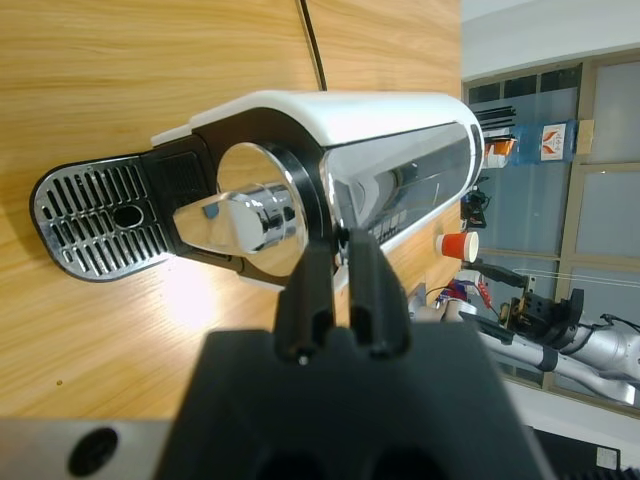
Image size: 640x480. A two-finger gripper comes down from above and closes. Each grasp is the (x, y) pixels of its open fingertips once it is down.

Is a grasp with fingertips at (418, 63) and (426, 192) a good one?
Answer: No

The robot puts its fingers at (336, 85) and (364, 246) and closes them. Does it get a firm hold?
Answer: Yes

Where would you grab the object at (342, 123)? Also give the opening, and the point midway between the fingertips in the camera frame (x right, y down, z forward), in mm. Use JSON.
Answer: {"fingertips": [[366, 86], [386, 233]], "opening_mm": 90, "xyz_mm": [32, -57, 186]}

